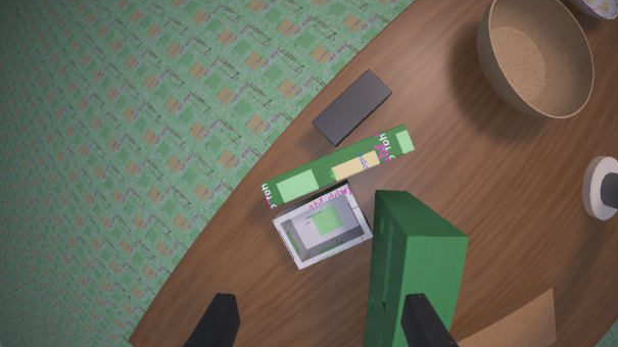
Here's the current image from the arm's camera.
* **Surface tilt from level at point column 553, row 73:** 52°
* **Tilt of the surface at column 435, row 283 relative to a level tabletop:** 0°
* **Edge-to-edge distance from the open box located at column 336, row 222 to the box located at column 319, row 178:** 9 mm
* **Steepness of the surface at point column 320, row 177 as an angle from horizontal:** 0°
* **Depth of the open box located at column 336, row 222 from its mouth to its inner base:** 38 mm
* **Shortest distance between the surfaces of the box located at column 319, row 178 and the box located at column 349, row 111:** 4 mm
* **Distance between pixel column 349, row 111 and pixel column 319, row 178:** 72 mm
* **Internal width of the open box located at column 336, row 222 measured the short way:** 44 mm
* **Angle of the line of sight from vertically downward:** 9°
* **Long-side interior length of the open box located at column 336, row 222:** 68 mm
